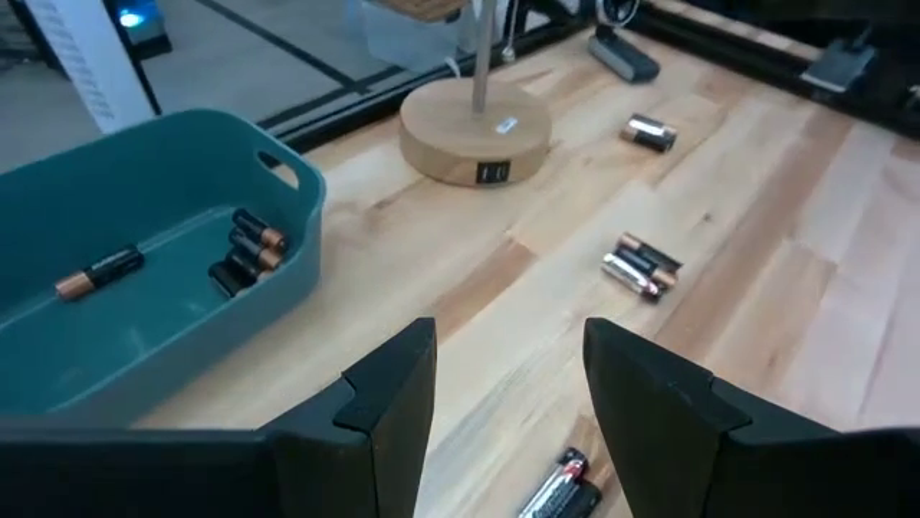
Work out how far the gripper fingertips are from the black-and-copper Duracell battery at column 120, row 264. [inches] Leave out the unit.
12.0
